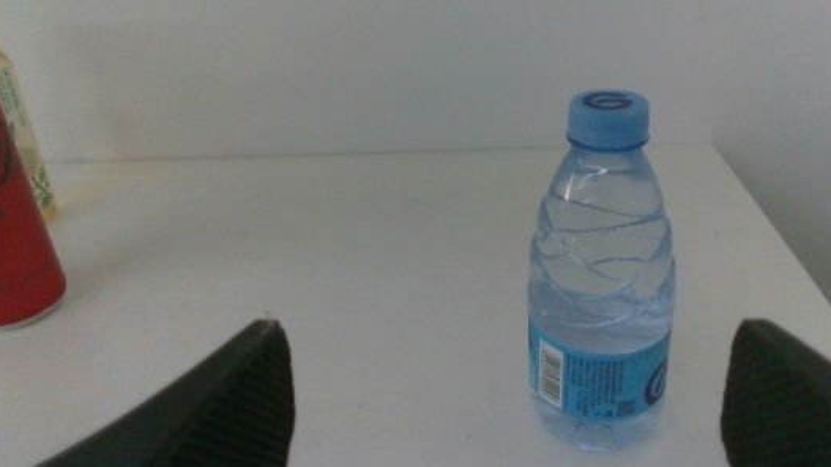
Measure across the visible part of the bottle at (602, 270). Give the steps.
True size ≈ 5.8 cm
Endpoints: (532, 270), (674, 270)
Size in the image = 674 − 532 = 142 px
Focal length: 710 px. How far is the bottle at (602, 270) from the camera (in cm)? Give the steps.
Distance from the camera = focal length × true size ÷ size in the image = 710 × 5.8 ÷ 142 = 29.0 cm
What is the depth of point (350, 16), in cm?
59.5
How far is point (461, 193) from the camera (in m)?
0.574
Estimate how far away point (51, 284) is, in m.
0.445
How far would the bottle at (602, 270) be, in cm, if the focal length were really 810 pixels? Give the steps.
Distance from the camera = focal length × true size ÷ size in the image = 810 × 5.8 ÷ 142 = 33.1 cm
